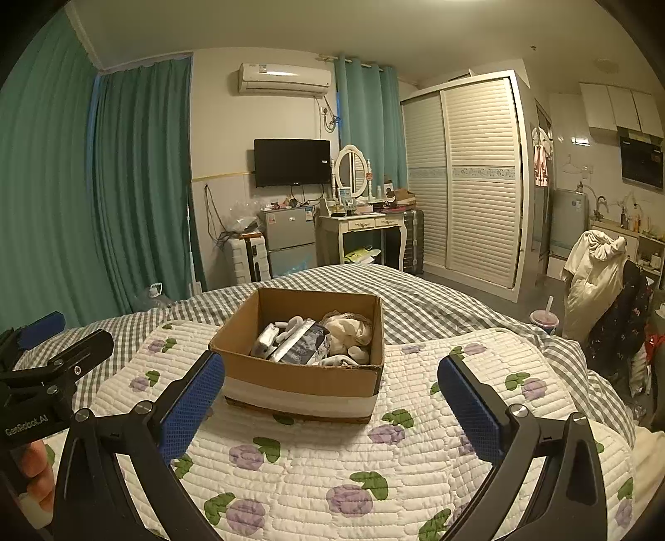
Depth-wise, of point (257, 258) and point (425, 236), the nearer is point (257, 258).
The distance between the camera and point (504, 108) comes out to 1.41 m.
Point (129, 200) lies at roughly 1.56 m from the camera.
